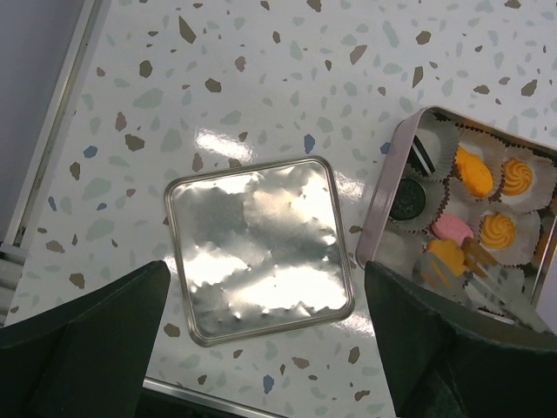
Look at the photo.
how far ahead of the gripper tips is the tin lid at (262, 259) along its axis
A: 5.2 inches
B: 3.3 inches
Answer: A
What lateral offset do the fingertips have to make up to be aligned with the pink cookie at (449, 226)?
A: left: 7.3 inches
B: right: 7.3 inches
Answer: B
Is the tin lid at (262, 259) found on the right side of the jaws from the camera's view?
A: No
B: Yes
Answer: A
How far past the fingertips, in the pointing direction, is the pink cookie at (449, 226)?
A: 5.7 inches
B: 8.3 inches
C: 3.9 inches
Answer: A
